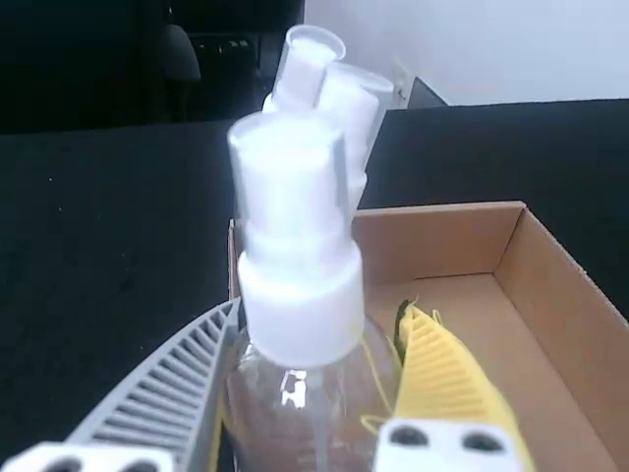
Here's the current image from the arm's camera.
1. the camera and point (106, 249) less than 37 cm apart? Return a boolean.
true
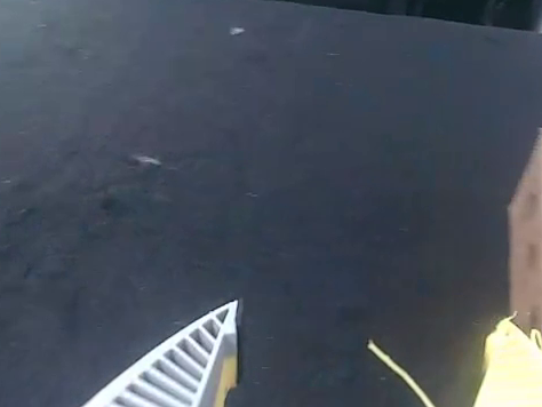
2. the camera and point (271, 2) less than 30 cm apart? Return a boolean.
false
